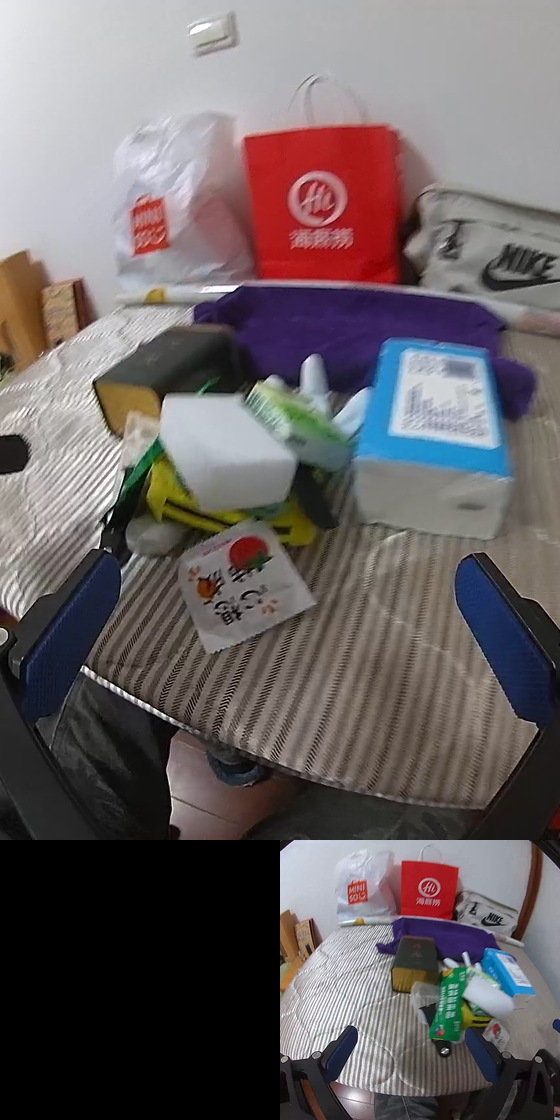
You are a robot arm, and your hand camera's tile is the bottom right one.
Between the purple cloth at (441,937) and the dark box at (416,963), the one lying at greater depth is the purple cloth.
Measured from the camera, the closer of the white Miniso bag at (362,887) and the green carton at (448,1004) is the green carton.
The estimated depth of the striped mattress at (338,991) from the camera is 23.6 centimeters.
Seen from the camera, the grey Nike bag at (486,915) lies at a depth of 48.4 centimeters.
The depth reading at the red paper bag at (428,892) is 45.2 centimeters.
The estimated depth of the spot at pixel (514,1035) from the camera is 20.5 centimeters.
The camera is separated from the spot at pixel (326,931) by 62.2 centimeters.
